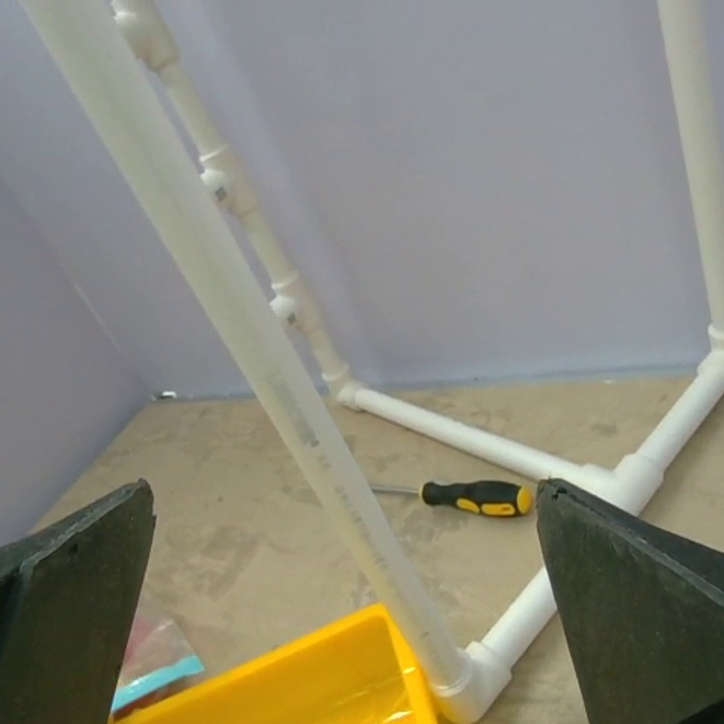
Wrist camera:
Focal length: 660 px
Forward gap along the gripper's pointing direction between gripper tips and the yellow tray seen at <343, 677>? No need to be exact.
Still 8 centimetres.
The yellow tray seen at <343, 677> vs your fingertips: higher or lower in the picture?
In the picture, the yellow tray seen at <343, 677> appears lower than the fingertips.
